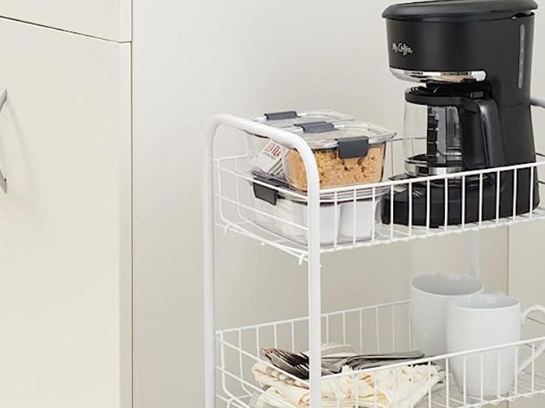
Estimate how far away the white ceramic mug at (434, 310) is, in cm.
350.9
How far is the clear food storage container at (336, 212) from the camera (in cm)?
331.8
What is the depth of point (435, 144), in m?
3.381
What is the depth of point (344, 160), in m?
3.319
